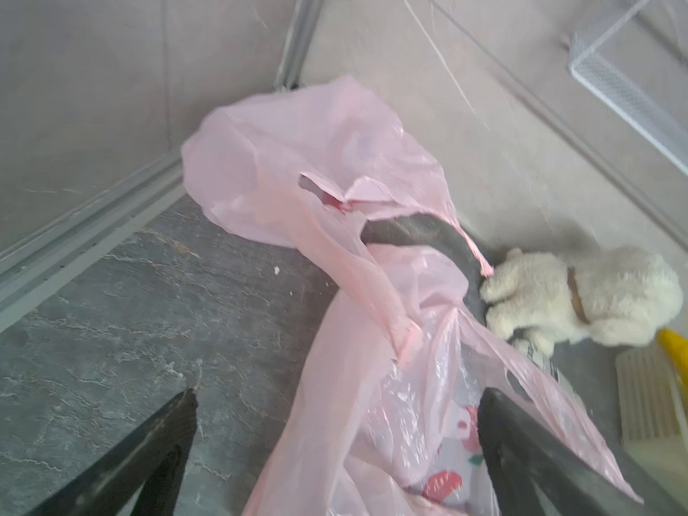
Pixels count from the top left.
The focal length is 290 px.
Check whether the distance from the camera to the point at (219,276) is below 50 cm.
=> Yes
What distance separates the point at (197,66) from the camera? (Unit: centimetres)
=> About 35.7 cm from the camera.
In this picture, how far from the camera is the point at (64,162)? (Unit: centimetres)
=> The depth is 28.5 cm.
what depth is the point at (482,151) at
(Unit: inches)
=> 20.5 in, roughly.
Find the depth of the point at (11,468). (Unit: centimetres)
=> The depth is 21.6 cm.
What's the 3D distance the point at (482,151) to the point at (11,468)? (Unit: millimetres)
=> Approximately 672 mm.
